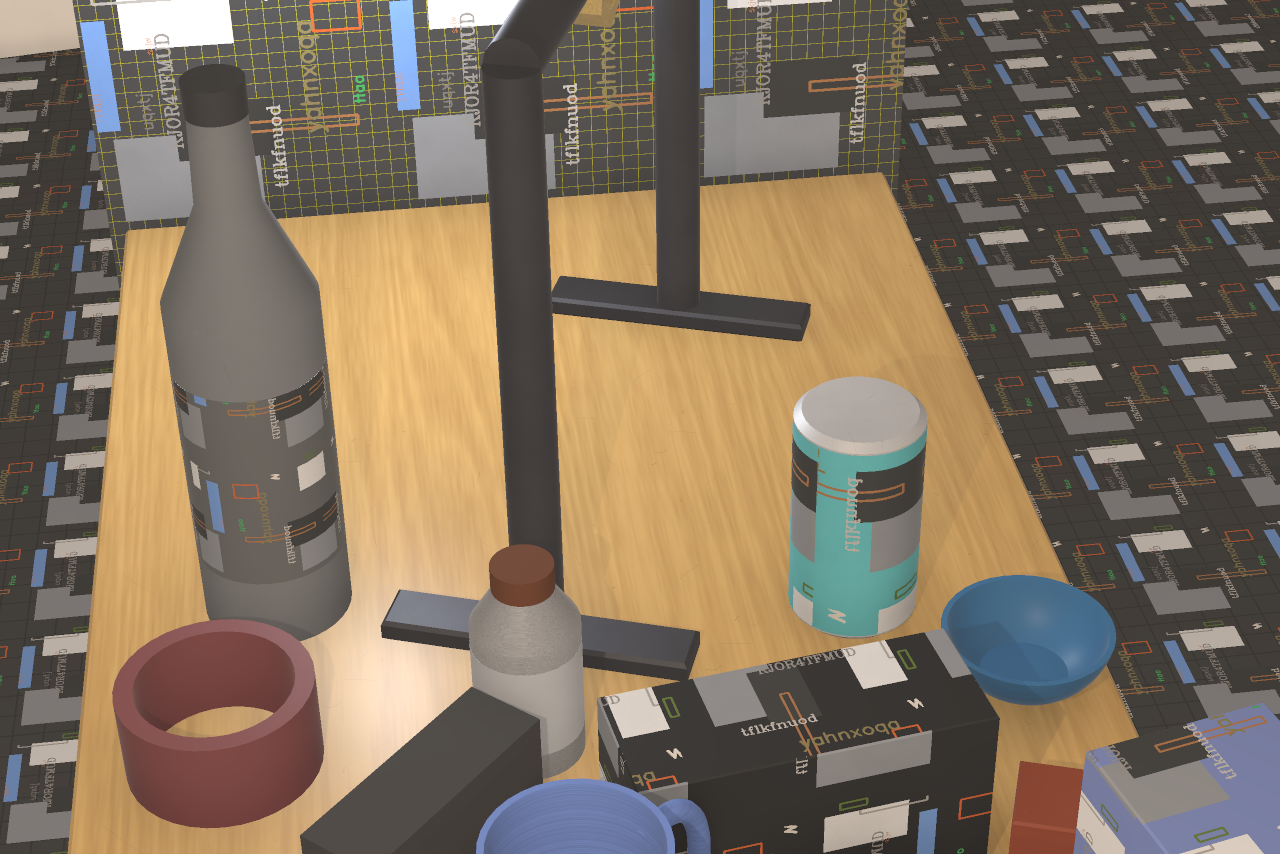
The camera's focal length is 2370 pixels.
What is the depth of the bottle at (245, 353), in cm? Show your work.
Physical size ≈ 7.4 cm
Edge pixels: (169, 362), (324, 344)
Size in pixels = √((324 − 169)² + (362 − 344)²) = 156 px
Distance = focal length × physical size / size in pixels = 2370 × 7.4 / 156 = 112.4 cm
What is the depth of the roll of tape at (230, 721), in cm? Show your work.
Physical size ≈ 9.1 cm
Edge pixels: (120, 740), (318, 707)
Size in pixels = √((318 − 120)² + (740 − 707)²) = 201 px
Distance = focal length × physical size / size in pixels = 2370 × 9.1 / 201 = 107.3 cm
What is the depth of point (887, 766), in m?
1.020
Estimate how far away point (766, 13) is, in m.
1.536
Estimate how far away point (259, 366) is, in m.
1.115
